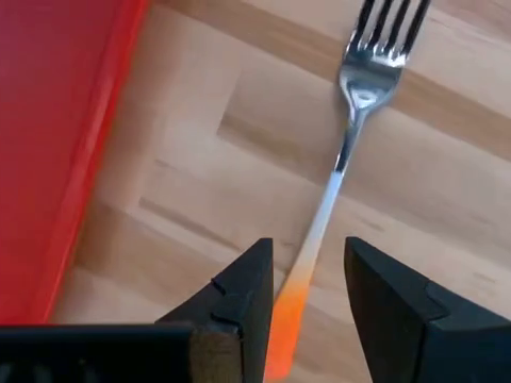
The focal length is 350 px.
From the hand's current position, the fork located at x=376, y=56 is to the right.
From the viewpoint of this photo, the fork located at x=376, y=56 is 0.15 meters away.
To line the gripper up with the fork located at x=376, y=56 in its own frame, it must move 0.06 meters up.
